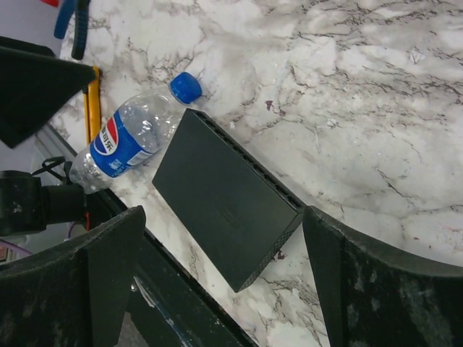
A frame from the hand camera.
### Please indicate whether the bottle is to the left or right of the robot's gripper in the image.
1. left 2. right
1. left

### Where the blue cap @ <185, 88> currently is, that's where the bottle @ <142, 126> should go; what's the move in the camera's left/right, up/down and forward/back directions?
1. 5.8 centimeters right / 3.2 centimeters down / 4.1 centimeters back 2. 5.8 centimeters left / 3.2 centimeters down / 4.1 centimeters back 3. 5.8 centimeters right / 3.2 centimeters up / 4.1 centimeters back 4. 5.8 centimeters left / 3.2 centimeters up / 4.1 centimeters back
3. 5.8 centimeters right / 3.2 centimeters up / 4.1 centimeters back

